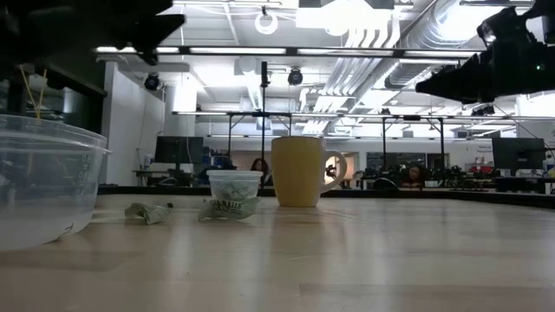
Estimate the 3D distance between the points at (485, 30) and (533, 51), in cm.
6.5
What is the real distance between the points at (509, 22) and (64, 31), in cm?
56.2
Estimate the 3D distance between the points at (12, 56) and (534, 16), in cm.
68.4
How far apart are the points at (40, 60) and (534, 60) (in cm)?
65.3
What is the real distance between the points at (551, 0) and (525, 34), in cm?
6.4
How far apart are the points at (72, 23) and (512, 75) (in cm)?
53.3
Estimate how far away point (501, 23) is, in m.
0.358
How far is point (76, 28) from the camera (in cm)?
36.6
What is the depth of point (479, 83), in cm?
36.7
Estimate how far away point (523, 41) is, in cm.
36.1
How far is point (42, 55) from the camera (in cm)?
39.7
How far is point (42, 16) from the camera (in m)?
0.365
